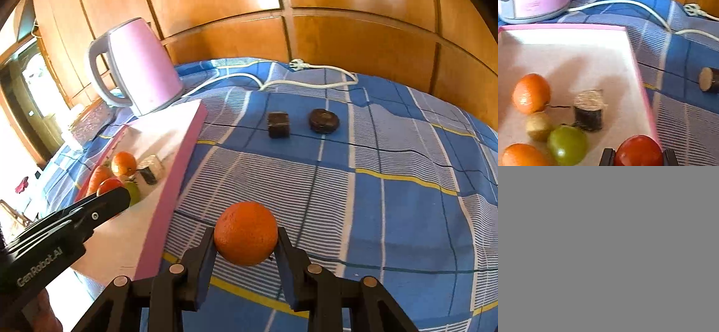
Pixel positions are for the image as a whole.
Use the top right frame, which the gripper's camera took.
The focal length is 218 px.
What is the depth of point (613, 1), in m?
0.402
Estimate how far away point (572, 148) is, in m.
0.156
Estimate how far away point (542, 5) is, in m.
0.305
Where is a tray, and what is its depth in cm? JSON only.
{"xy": [565, 35], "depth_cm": 27.9}
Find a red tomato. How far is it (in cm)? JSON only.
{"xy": [638, 163], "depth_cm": 10.4}
